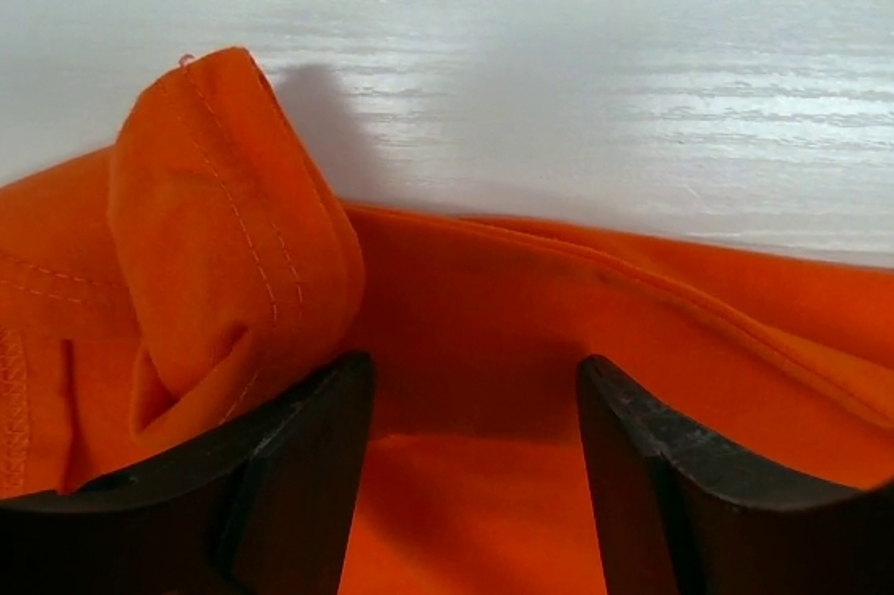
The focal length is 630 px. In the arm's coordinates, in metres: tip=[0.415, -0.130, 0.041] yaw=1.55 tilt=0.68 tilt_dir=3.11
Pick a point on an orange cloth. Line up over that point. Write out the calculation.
Orange cloth: at (165, 278)
Spot straight below the gripper: (472, 349)
Error right in the picture ≈ -0.058 m
Error up in the picture ≈ 0.026 m
Picture right, in the arm's axes = (cos(yaw), sin(yaw)) = (cos(1.55), sin(1.55)) = (0.021, 1.000)
Picture up, in the arm's axes = (-sin(yaw), cos(yaw)) = (-1.000, 0.021)
Move = error right × picture right + error up × picture up = -0.058 × (0.021, 1.000) + 0.026 × (-1.000, 0.021) = (-0.027, -0.057) m
New position = tip + move = (0.415, -0.130) + (-0.027, -0.057) = (0.388, -0.187) m
Length of the move = √((-0.027)² + (-0.057)²) = 0.063 m
Lined up before the move (within 0.02 m)? 0.063 ≥ 0.02, so no
